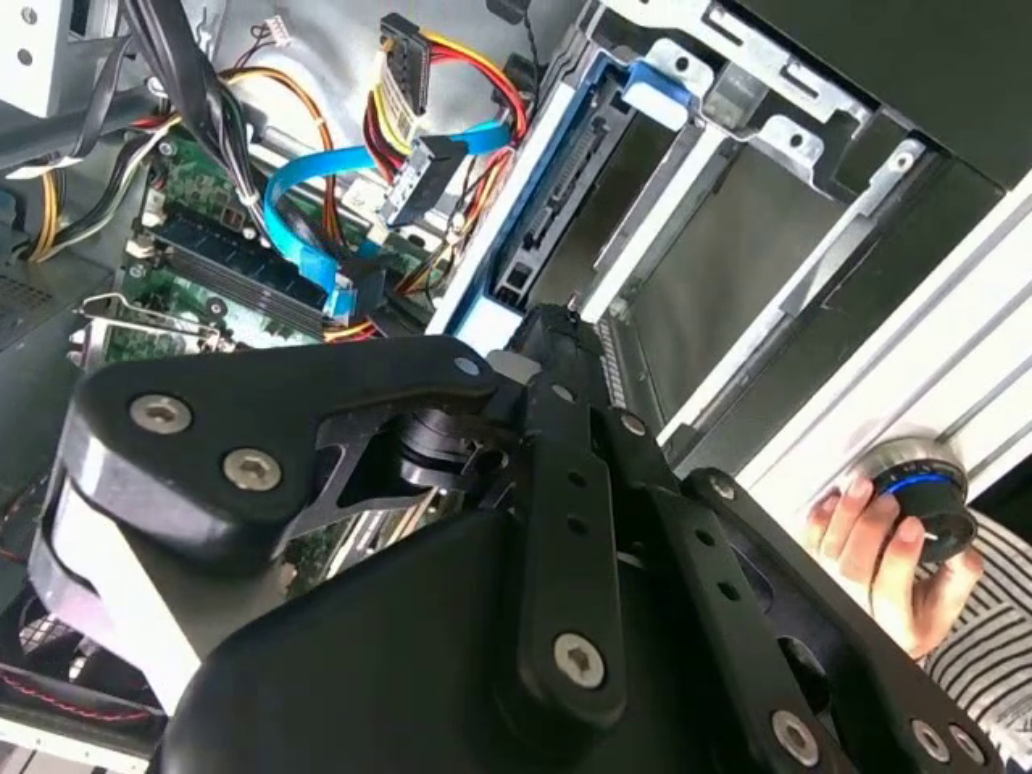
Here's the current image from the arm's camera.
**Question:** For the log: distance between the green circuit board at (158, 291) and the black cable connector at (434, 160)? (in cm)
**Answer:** 26.8 centimetres

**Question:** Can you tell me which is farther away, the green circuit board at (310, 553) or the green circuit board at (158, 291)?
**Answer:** the green circuit board at (310, 553)

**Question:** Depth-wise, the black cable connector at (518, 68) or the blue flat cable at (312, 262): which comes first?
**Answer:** the blue flat cable

